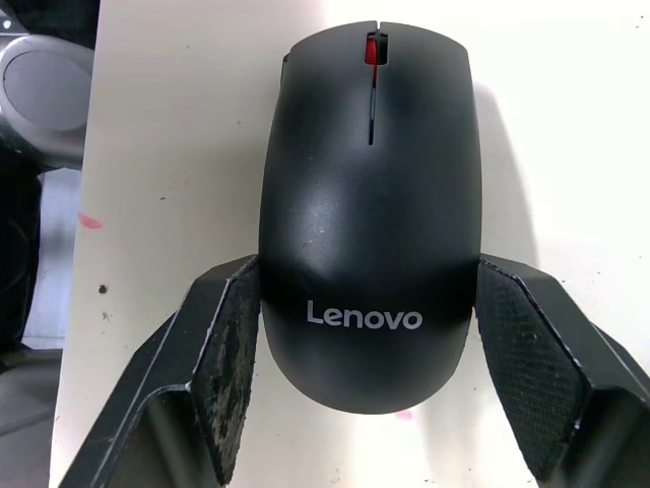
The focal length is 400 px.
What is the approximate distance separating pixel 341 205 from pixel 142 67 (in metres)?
0.103

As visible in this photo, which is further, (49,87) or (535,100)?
(49,87)

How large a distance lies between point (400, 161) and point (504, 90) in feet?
0.207

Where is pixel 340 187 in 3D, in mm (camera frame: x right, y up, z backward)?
(5, 13, -95)

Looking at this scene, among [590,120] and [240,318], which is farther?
[590,120]

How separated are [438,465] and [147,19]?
7.39 inches

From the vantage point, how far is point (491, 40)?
13.2 cm

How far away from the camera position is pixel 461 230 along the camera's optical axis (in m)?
0.097

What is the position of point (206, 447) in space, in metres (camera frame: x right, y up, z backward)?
(-0.018, -0.033, -0.062)

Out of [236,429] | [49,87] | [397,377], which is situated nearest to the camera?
[236,429]

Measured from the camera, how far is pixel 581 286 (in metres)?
0.124

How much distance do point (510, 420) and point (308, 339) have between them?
0.155 feet

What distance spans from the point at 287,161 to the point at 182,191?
0.174 feet

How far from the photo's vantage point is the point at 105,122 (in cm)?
14.4

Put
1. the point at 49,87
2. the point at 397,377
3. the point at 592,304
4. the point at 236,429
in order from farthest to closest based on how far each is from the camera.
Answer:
1. the point at 49,87
2. the point at 592,304
3. the point at 397,377
4. the point at 236,429

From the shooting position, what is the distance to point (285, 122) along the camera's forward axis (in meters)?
0.111

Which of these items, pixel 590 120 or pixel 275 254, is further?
pixel 590 120

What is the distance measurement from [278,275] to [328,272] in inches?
0.54

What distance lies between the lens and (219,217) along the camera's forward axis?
0.137m

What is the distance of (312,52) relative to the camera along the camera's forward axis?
4.48 inches

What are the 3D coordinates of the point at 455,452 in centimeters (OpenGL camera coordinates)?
(4.4, -6.8, -12.5)

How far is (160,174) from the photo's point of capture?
0.461 feet

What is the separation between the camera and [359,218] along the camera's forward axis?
9.3cm
